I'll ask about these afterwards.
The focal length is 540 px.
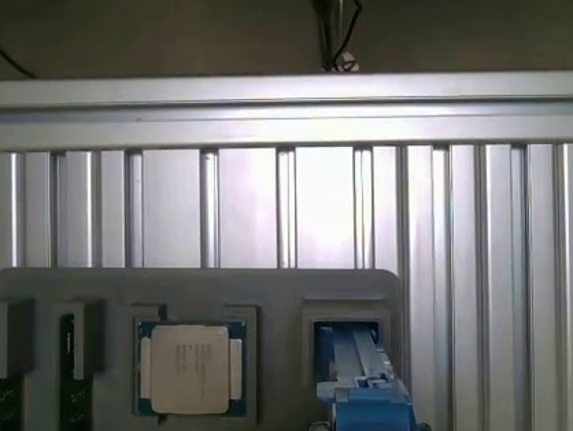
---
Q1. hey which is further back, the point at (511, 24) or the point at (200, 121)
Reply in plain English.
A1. Looks like the point at (511, 24).

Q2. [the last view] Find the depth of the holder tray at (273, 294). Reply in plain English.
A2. I'd say 26.6 cm.

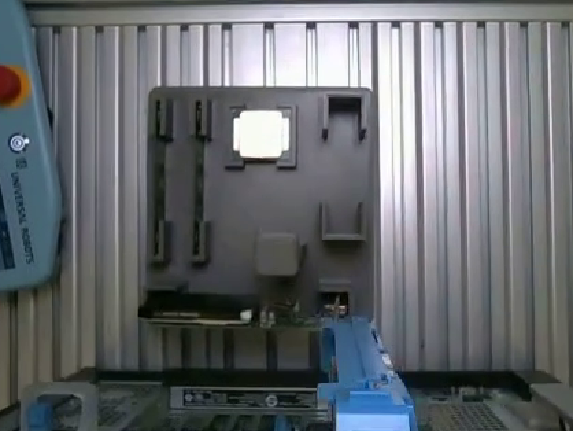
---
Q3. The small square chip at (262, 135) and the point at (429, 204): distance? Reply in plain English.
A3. Just about 16.3 cm.

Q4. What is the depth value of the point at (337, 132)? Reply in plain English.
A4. It's 48.9 cm away.

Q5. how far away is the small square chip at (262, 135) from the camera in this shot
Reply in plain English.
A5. I'd estimate 48.0 cm.

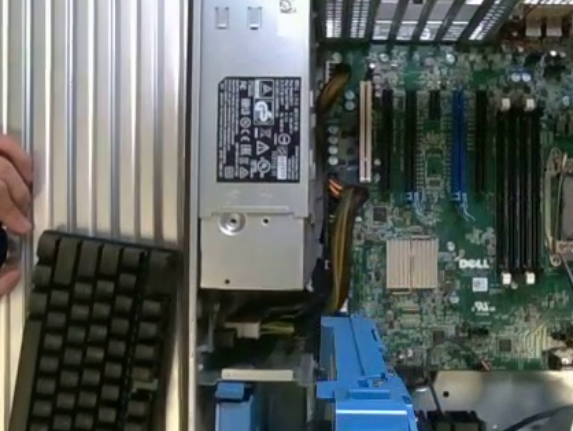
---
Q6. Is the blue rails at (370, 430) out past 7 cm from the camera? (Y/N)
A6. Y

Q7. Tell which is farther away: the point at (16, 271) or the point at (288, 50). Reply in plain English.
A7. The point at (16, 271) is further.

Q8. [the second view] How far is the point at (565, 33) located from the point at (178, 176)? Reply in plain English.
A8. Estimated: 38.4 cm.

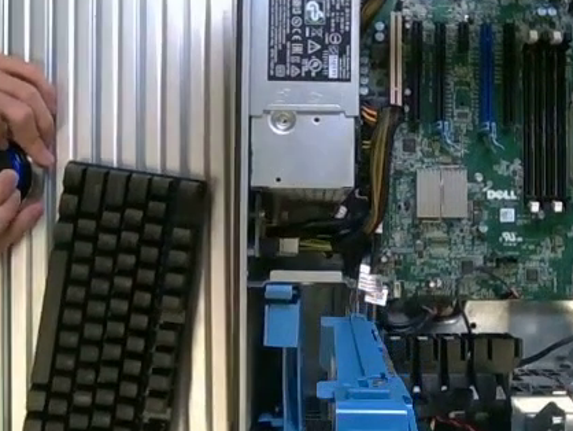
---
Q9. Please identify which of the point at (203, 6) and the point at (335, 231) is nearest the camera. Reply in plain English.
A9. It looks like the point at (335, 231) is nearer.

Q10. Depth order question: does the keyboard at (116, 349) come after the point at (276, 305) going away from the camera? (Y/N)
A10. Y

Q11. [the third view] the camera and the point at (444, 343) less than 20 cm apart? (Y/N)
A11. N

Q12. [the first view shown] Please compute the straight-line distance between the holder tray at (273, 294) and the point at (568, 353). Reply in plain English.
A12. About 15.2 cm.

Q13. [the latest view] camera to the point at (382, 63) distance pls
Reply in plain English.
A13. It's 47.3 cm away.

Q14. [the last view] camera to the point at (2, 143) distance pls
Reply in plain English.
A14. Maybe 47.0 cm.

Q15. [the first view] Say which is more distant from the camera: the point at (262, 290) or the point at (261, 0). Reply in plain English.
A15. The point at (261, 0), I'd say.

